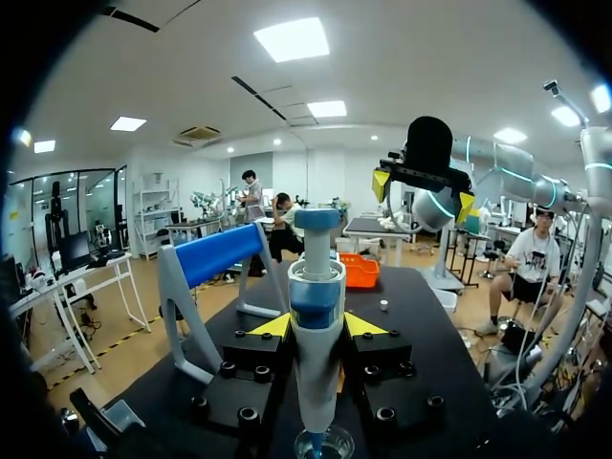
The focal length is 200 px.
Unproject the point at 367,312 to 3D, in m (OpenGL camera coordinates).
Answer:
(0.154, -0.218, -0.568)

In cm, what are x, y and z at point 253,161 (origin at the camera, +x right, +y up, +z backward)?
(-192.5, 243.2, -575.3)

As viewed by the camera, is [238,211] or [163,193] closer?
[238,211]

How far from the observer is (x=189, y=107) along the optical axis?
84.68 inches

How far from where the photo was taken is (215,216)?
320.9 centimetres

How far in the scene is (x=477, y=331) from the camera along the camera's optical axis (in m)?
1.251

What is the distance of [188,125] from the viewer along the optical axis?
2.812 meters

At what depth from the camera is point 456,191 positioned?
22.4 cm

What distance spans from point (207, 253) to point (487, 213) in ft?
15.593

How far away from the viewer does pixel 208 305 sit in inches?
75.12

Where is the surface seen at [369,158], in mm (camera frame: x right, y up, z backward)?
(1452, 2209, -5072)

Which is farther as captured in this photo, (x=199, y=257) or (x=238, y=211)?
(x=238, y=211)

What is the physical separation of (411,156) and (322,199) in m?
5.272

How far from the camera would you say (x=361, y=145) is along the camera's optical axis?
16.449 ft

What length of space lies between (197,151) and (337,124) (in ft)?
11.646

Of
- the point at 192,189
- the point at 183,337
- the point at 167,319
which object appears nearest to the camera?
the point at 167,319

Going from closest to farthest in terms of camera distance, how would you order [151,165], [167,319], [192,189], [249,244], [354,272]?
[167,319] → [249,244] → [354,272] → [151,165] → [192,189]

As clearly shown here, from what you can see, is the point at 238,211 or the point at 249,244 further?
the point at 238,211

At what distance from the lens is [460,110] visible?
2.107 metres

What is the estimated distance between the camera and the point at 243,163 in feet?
19.172

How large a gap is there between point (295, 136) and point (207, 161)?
117.82 inches

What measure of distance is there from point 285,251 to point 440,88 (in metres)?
3.669

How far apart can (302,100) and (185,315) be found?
3.268m
